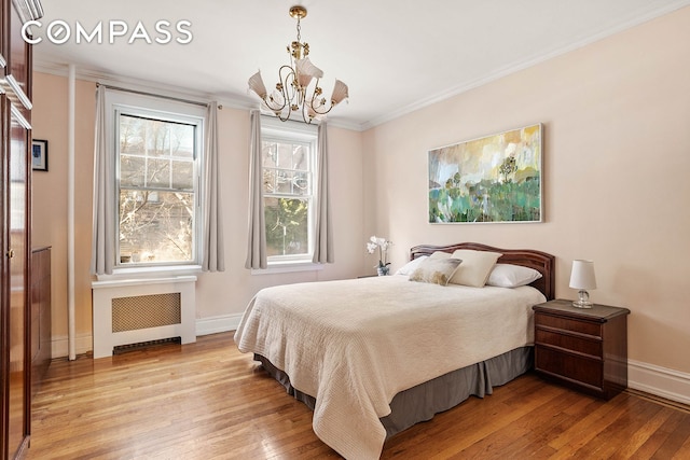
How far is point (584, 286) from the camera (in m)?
2.623
